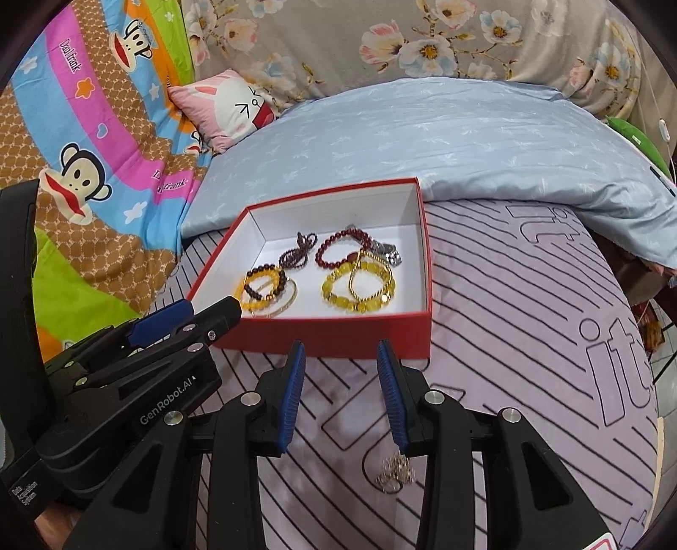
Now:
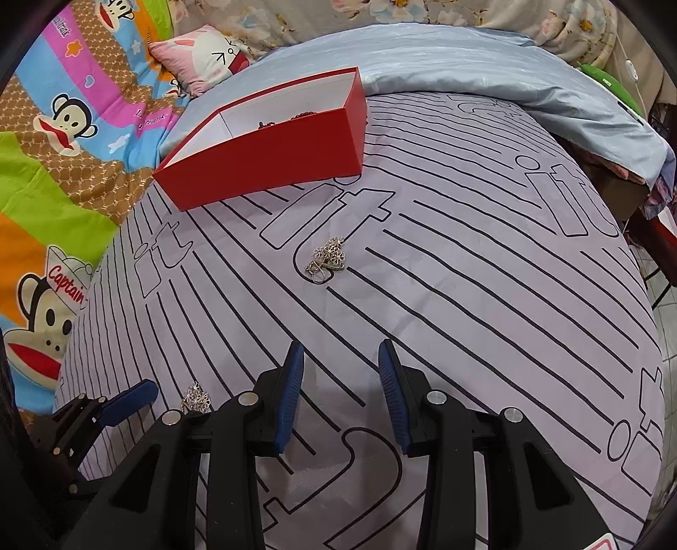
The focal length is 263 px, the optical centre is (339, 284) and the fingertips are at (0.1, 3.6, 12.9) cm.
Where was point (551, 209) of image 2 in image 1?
[601, 399]
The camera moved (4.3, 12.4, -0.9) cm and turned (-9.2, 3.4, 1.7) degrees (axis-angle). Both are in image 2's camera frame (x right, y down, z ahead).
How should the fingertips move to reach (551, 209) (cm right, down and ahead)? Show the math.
Same point in image 1: (601, 399)
Lens distortion: too large to triangulate
Depth by eye ≈ 15.0 cm
Right of the camera ≈ 16.6 cm
Down from the camera ≈ -5.9 cm
From the fingertips = (right, down, depth) - fingertips = (16.6, -5.9, 15.0) - (0.1, 3.6, 12.9) = (16.5, -9.5, 2.1) cm
Between the fingers? no
